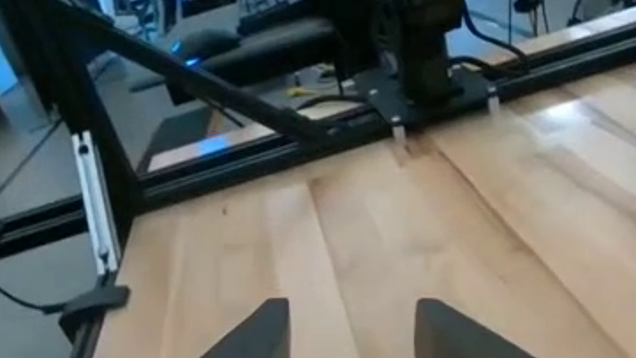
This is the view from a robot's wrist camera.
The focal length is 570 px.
Compare the depth of the spot at [270, 194] and the spot at [319, 261]; which is closer to the camera?
the spot at [319, 261]
Depth comparison between the spot at [525, 203] and the spot at [390, 341]: which is farther?
the spot at [525, 203]
What is the distance between the camera and the spot at [23, 203]?
approximately 125 inches
